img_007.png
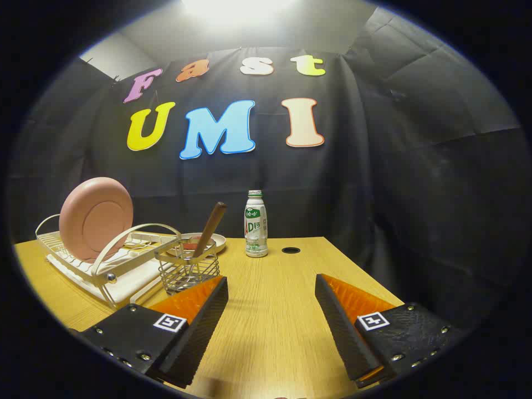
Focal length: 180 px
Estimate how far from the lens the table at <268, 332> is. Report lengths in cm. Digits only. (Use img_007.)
16.9
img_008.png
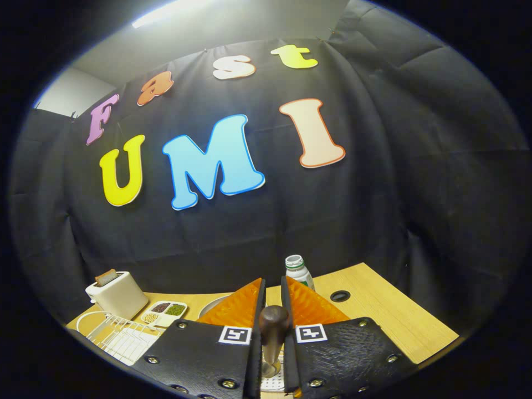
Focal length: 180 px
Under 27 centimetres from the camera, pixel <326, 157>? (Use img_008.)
no
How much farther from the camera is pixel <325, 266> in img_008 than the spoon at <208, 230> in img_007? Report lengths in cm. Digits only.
30.6
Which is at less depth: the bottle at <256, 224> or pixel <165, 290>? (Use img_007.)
pixel <165, 290>
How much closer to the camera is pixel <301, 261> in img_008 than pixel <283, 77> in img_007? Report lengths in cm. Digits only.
42.9
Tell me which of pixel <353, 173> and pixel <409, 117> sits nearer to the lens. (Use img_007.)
pixel <409, 117>
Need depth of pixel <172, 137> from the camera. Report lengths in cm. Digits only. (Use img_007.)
74.7
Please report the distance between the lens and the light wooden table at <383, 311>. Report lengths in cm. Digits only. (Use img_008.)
25.1
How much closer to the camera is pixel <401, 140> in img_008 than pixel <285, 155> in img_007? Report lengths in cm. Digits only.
26.0
